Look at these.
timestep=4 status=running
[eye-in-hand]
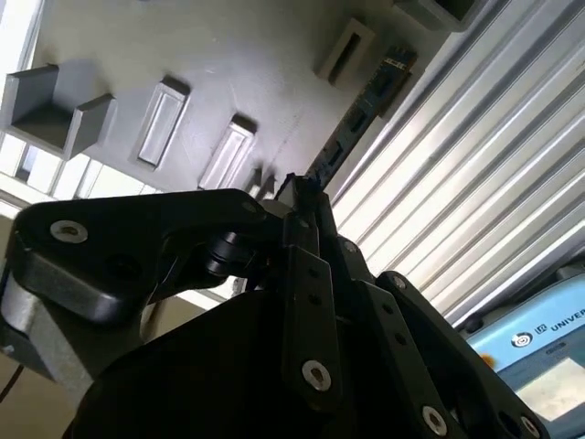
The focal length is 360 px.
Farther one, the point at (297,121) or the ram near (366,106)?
point at (297,121)

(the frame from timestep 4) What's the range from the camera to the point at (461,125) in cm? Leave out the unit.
24.8

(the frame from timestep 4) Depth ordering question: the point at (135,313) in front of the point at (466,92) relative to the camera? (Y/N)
Y

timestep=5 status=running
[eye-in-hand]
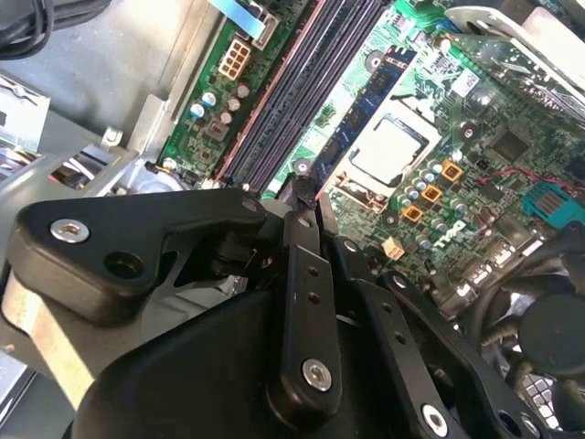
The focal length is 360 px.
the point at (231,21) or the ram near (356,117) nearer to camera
ram near (356,117)

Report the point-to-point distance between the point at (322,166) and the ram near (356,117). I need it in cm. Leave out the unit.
2.5

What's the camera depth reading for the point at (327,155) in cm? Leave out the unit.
15.8

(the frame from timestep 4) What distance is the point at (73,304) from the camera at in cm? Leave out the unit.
6.6

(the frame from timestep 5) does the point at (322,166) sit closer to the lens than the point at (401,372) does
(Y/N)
N

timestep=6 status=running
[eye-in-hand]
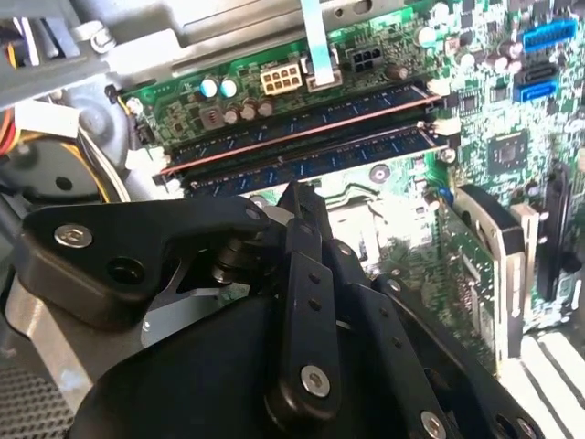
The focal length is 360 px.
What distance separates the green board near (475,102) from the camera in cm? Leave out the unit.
18.8

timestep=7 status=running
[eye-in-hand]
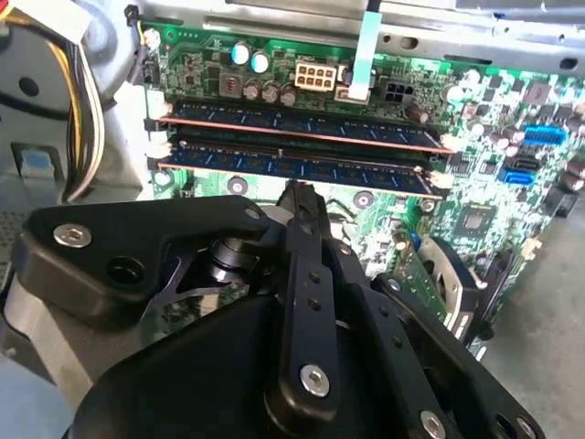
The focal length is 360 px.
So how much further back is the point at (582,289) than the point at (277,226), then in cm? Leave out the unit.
8.2

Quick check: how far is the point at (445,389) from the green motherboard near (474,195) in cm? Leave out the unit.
15.3

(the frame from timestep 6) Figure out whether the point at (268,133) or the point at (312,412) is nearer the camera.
point at (312,412)

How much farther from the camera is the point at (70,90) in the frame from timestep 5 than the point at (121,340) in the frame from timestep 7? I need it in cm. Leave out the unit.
15.7

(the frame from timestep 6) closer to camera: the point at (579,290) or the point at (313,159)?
point at (313,159)

